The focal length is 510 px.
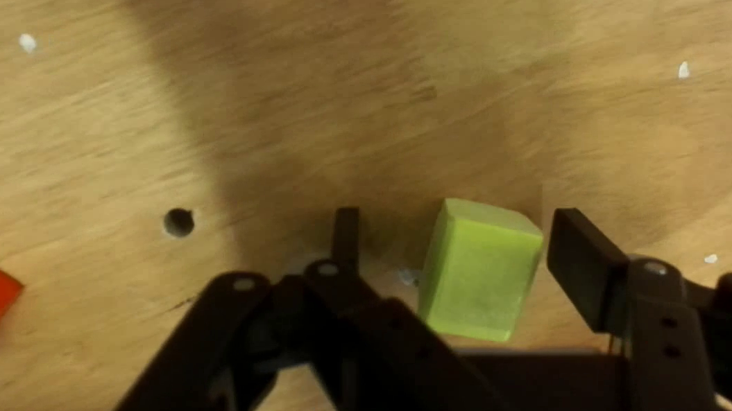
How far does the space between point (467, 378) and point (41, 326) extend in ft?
0.481

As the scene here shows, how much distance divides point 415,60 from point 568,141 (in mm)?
57

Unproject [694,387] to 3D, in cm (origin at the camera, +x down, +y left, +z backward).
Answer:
(2.7, -4.9, -7.6)

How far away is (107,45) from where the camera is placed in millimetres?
143

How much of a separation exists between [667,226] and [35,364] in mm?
216

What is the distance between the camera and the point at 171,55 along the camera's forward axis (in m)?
0.146

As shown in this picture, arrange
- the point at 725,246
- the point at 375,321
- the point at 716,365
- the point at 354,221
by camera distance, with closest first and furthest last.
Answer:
1. the point at 375,321
2. the point at 716,365
3. the point at 354,221
4. the point at 725,246

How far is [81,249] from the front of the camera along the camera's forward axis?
0.520 feet

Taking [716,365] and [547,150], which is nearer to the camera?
[716,365]

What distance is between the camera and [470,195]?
16.6 centimetres

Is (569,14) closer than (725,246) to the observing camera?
Yes

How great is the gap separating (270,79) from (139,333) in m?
0.093

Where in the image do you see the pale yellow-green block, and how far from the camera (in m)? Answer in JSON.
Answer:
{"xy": [482, 275], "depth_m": 0.143}

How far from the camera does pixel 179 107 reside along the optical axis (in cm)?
15.0

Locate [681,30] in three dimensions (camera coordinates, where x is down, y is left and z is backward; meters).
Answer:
(-0.055, -0.099, -0.158)

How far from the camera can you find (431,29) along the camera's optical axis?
0.494ft

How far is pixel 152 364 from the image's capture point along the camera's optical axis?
91 mm

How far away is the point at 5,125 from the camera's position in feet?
0.481
